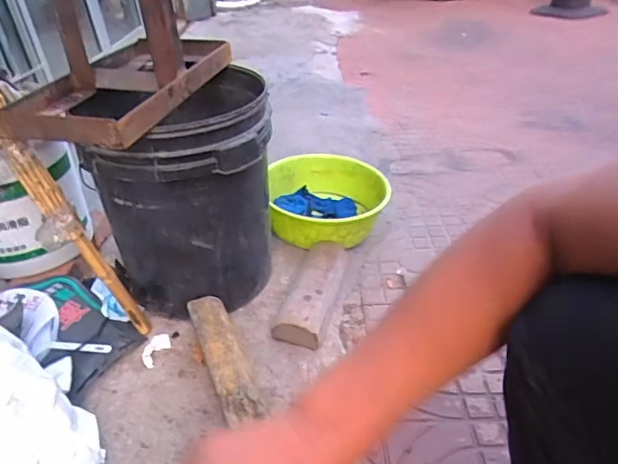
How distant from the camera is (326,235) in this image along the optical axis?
45.00 inches

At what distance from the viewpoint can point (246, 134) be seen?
0.81 m

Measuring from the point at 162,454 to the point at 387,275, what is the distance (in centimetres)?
64.3

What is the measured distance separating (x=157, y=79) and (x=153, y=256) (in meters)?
0.31

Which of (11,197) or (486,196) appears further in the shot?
(486,196)

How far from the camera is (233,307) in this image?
3.291ft

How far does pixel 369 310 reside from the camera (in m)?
1.07

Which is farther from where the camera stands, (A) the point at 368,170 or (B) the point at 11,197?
(A) the point at 368,170

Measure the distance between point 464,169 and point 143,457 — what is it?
53.04 inches

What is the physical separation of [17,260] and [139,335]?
0.33 m

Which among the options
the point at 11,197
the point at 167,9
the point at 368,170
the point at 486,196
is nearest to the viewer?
the point at 167,9

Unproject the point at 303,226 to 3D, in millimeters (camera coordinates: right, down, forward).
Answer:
(-13, -13, 1123)

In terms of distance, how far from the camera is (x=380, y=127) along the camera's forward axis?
2.03 meters

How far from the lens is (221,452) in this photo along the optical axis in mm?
332

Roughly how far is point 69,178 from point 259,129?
0.51 meters

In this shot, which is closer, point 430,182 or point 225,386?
point 225,386

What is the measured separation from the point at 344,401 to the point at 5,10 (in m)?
2.00

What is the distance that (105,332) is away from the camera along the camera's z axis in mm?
913

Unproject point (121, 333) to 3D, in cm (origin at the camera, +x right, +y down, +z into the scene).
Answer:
(-36.1, 19.4, 93.9)

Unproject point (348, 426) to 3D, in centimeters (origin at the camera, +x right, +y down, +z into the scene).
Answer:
(2.8, 13.9, 35.2)

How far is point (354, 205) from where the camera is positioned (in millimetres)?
1340

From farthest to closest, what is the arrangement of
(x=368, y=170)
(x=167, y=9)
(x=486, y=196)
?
(x=486, y=196), (x=368, y=170), (x=167, y=9)

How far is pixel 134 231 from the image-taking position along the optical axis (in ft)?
2.89
